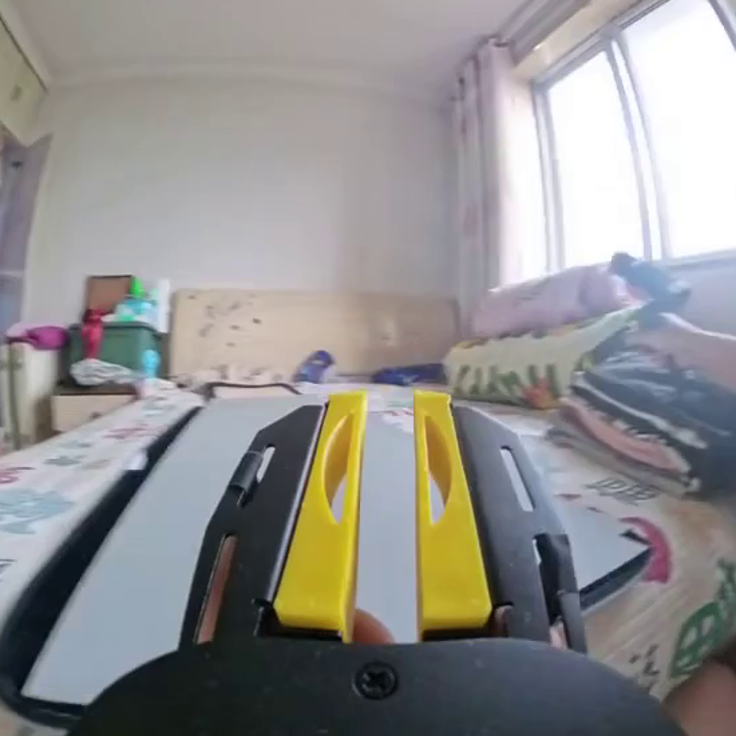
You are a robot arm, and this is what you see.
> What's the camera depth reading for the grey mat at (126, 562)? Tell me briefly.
0.28 meters.
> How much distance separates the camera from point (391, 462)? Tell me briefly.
About 0.63 meters.
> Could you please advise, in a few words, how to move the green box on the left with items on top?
Clear the top first, then lift level
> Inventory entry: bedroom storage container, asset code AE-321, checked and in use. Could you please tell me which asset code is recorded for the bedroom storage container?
The recorded asset code is AE-321.
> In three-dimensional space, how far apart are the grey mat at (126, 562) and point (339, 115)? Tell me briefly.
3.92 meters
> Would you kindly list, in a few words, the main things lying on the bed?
Pillows, piled fabric items, flat grey board
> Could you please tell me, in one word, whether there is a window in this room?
Yes
